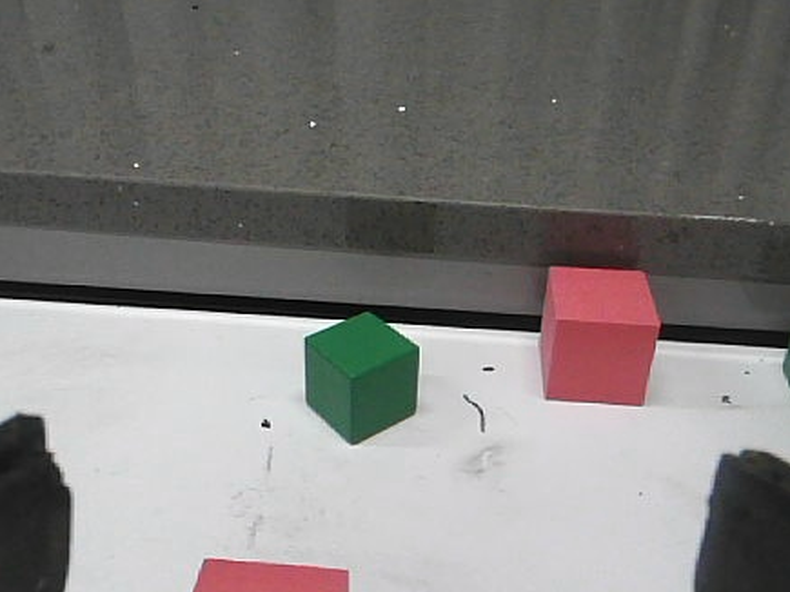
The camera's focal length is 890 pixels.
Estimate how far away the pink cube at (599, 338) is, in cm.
54.8
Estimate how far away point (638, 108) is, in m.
0.699
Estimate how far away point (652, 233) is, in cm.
55.3
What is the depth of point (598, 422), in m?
0.523
